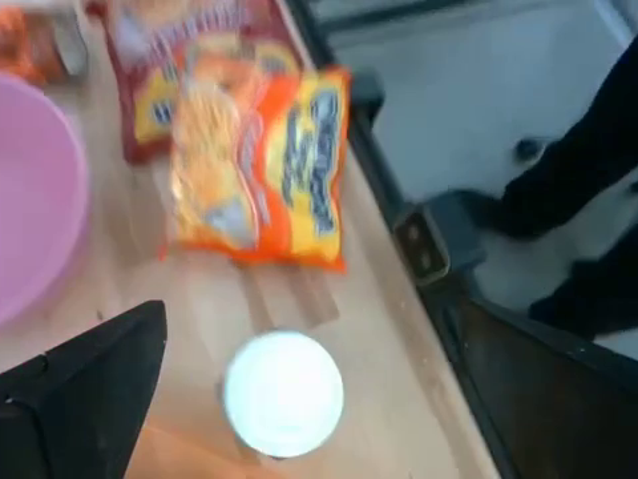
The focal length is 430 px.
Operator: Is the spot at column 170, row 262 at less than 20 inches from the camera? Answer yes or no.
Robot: yes
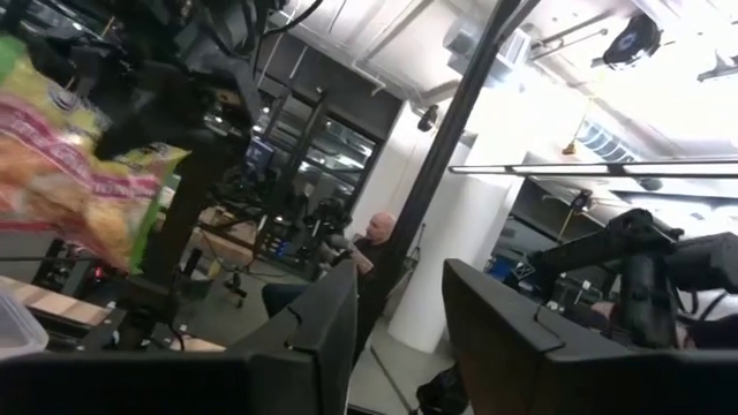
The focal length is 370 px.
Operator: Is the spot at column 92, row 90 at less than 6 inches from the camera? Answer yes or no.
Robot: no
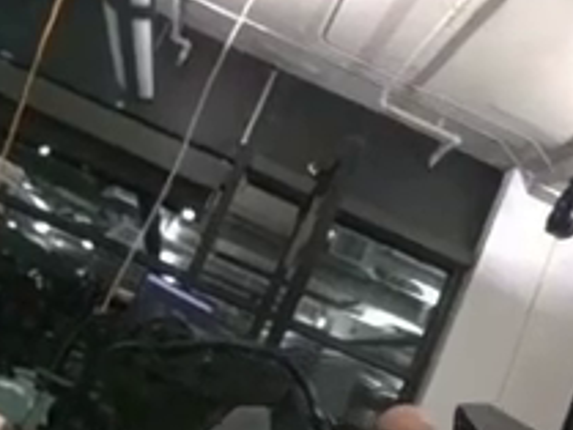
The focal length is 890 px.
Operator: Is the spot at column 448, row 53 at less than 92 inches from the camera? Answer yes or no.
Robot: no
